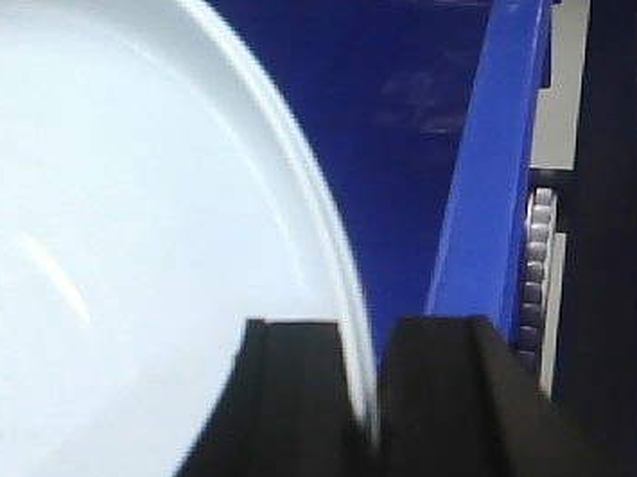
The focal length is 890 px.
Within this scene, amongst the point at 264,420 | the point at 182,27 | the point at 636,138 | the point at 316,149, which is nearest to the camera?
the point at 264,420

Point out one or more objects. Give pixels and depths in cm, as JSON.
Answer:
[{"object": "plate", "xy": [22, 278], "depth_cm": 17.2}]

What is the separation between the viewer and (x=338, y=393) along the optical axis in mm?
100

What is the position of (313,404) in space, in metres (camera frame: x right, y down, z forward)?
(0.000, 0.017, 0.098)

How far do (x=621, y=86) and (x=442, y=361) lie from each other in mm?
435

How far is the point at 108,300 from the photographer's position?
16.5 cm

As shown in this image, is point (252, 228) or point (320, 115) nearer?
point (252, 228)

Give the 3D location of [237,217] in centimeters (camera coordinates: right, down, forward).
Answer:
(-1.4, -0.4, 15.5)

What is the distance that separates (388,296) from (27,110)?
308 millimetres

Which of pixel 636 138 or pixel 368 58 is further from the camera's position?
pixel 368 58

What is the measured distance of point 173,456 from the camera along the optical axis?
157 mm

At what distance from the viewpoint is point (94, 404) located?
164 millimetres

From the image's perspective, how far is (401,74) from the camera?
565 mm

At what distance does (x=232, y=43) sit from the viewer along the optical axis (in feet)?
0.435

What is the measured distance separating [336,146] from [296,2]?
0.172m

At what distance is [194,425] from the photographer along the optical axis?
15.6cm

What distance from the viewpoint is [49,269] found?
0.558ft
